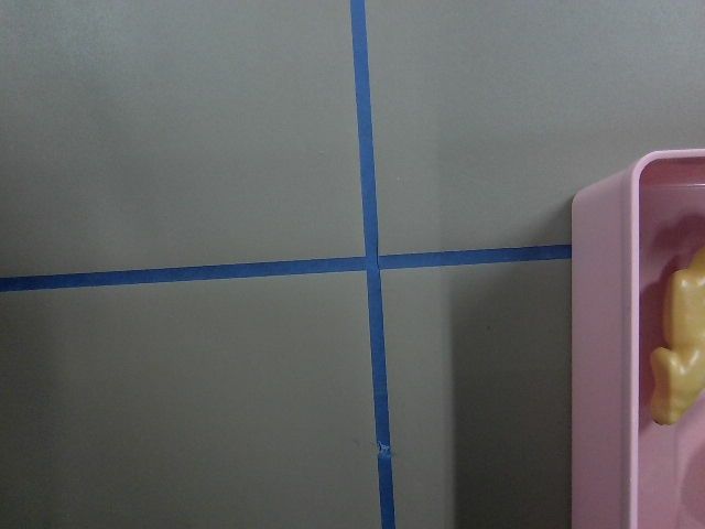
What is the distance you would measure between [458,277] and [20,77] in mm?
367

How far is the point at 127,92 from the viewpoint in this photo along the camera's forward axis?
1.266 ft

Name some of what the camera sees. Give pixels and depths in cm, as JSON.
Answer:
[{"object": "ginger root", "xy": [683, 369], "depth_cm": 33.9}]

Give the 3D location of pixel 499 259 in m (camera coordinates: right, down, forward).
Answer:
(0.108, -0.006, 0.377)

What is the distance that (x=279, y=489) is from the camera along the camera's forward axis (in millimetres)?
399

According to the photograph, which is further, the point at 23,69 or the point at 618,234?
the point at 23,69

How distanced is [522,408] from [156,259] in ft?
0.980

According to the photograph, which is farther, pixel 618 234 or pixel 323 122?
pixel 323 122

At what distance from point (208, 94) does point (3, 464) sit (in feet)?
1.112

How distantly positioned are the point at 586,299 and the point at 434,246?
0.109 metres

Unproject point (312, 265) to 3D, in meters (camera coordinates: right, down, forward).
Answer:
(-0.031, -0.002, 0.384)

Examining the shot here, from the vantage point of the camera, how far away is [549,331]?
380 millimetres

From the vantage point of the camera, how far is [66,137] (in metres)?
0.392

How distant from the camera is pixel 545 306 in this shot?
379mm

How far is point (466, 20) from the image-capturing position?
367 mm

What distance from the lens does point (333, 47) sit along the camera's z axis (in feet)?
1.225

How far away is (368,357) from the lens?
388 mm
